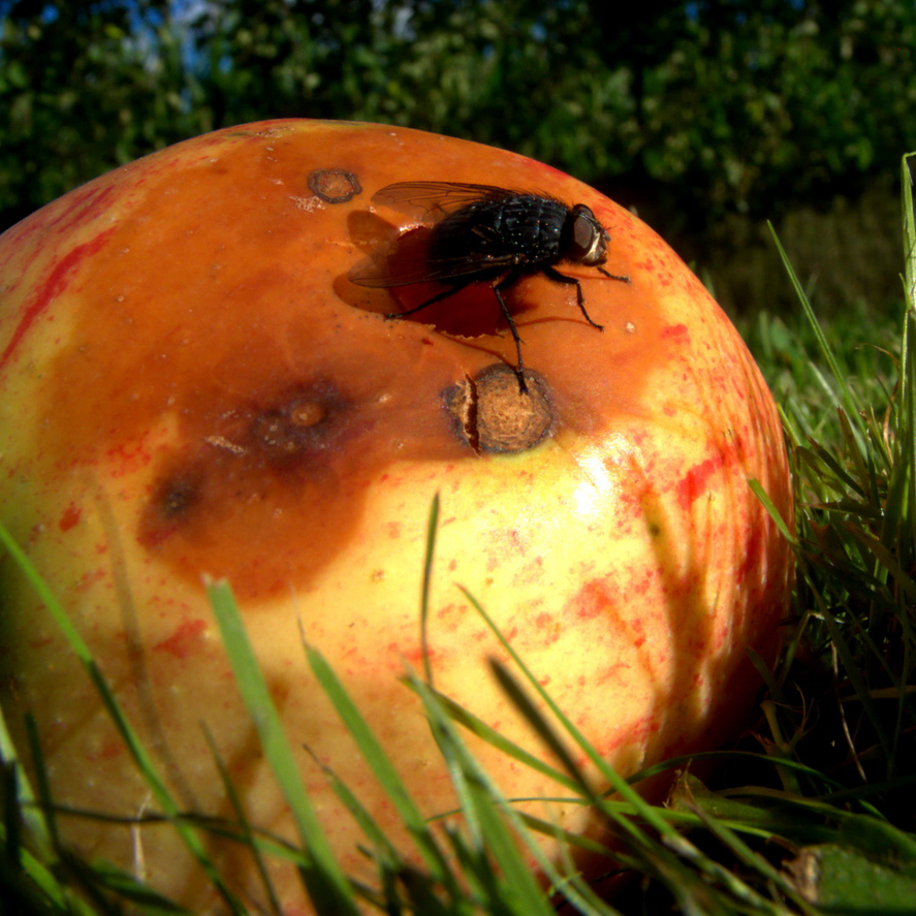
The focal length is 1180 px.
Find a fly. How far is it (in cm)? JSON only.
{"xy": [490, 244], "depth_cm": 5.1}
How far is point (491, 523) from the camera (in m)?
0.045
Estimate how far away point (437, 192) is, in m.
0.054
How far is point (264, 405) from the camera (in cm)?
4.5
